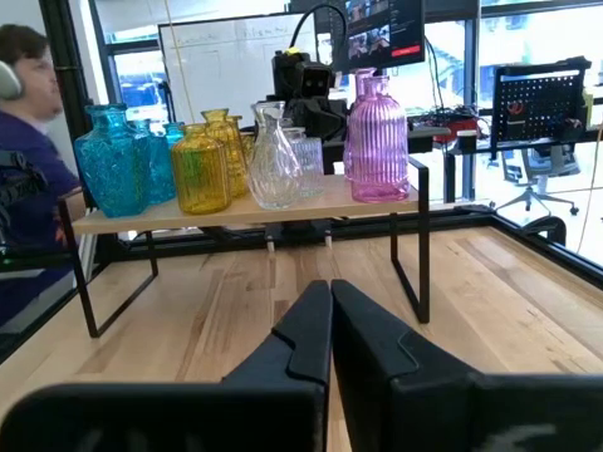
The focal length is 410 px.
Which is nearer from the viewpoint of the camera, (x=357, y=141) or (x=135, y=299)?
(x=357, y=141)

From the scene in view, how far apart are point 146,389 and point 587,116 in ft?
9.03

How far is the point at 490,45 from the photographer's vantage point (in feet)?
11.43

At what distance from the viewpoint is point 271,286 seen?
0.60 metres

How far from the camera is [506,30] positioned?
345.1 centimetres

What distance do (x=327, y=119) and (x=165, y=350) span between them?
0.35 m

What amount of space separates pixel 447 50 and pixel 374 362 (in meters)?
3.95

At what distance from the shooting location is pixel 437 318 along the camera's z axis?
483mm

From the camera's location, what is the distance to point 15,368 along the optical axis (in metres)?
0.44

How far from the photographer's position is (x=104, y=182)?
449 millimetres

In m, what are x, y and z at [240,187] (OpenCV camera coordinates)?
(-0.077, -0.048, 0.516)

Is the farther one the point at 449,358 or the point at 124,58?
the point at 124,58

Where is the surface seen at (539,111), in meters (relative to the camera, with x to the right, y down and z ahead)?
(1.252, -0.605, 2.175)

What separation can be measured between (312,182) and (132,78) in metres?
3.31

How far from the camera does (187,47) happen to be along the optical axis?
2.95 meters

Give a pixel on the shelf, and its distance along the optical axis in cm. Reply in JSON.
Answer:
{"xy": [258, 210], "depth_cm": 44.8}

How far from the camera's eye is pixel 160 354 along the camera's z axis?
454 millimetres
